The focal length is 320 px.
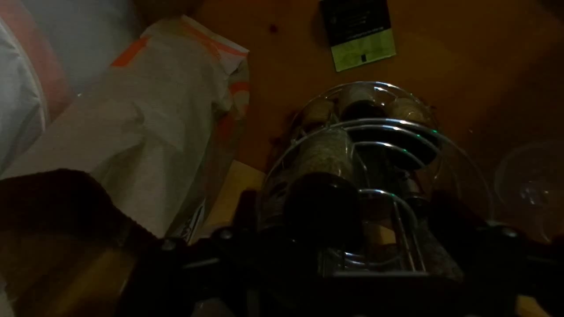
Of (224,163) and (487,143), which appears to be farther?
(487,143)

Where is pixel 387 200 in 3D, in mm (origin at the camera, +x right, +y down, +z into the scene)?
(76, 30, 239)

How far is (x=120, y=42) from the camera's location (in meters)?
0.326

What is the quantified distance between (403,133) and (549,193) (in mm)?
249

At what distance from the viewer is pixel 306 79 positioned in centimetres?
38.0

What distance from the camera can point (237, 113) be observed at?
12.39 inches

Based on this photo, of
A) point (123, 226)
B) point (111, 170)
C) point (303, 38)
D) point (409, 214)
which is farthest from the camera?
point (303, 38)

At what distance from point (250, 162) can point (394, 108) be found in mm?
203

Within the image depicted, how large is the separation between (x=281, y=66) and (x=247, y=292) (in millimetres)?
317

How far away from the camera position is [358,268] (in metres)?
0.268

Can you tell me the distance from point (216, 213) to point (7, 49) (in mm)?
220

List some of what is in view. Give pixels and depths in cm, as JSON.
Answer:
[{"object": "dark-lidded spice bottle", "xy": [324, 184], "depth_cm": 17.8}]

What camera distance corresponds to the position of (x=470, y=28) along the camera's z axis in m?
0.332

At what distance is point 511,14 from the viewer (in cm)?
32.1

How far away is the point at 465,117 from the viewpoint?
37.3cm

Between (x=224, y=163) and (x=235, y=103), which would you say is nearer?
(x=224, y=163)

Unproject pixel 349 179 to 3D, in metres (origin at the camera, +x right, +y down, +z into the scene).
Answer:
(0.038, 0.011, 0.188)

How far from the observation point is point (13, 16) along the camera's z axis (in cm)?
21.9
